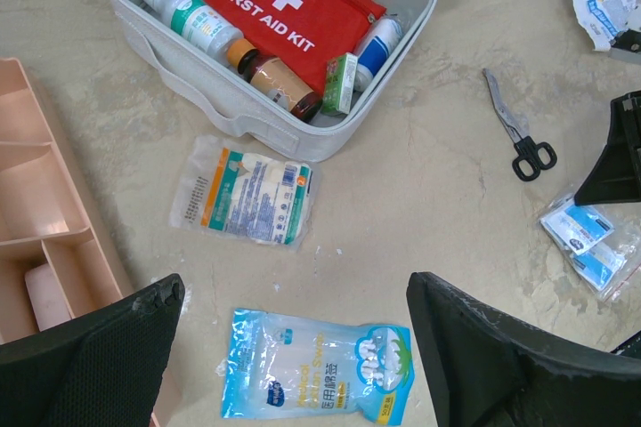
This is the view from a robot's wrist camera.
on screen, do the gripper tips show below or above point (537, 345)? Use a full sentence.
The gripper tips appear above point (537, 345) in the photo.
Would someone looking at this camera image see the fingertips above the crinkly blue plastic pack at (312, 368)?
Yes.
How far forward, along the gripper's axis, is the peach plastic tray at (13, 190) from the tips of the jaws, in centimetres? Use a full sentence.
The approach depth from the fingertips to the peach plastic tray at (13, 190) is about 14.6 cm.
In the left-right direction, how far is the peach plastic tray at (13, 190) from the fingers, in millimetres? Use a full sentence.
The TCP must translate sideways to align with the peach plastic tray at (13, 190), by 248 mm to the left.
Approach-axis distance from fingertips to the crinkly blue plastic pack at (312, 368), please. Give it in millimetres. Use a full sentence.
The crinkly blue plastic pack at (312, 368) lies ahead of the gripper tips, along the gripper axis, by 50 mm.
